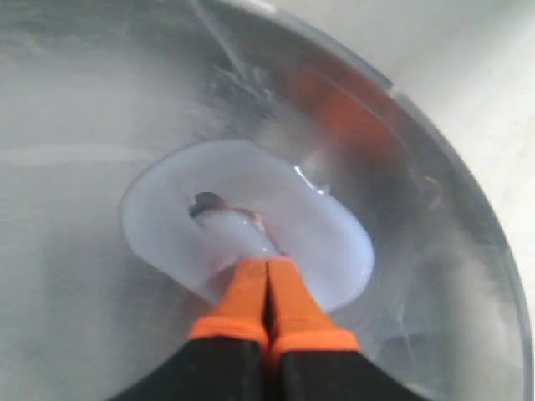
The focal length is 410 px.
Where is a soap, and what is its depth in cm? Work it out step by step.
Position in the image: (163, 213)
Edges: (149, 168), (351, 301)
Size in pixels = sqrt((351 - 149)^2 + (301 - 168)^2) = 242 px
Actual size: about 7.1 cm
Distance = focal length * actual size / size in pixels = 410 * 7.1 / 242 = 12.0 cm
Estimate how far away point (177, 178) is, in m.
0.114
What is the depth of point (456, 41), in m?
0.115
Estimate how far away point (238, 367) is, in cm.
6.7
